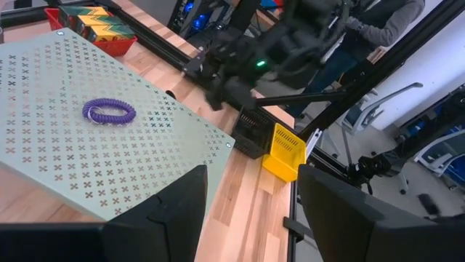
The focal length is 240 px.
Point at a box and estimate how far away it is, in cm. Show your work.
Location: (102, 33)
Edges: (89, 34), (133, 32)
Size in the image = sqrt((133 - 89)^2 + (34 - 32)^2) = 44 px
Actual size: about 9.9 cm
Distance from the camera = focal length * actual size / size in the image = 240 * 9.9 / 44 = 54.0 cm
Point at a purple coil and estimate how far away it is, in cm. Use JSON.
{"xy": [100, 118], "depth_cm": 28.1}
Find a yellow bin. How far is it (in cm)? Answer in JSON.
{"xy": [285, 167], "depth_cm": 59.5}
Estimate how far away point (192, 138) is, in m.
0.353
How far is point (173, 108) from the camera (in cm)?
37.4
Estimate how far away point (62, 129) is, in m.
0.256
